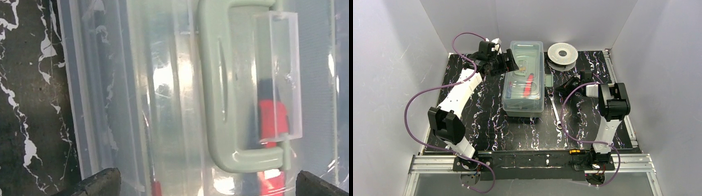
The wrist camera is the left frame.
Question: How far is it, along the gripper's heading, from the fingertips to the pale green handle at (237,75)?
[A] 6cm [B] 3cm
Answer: A

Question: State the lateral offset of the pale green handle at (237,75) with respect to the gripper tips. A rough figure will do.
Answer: 2cm to the right

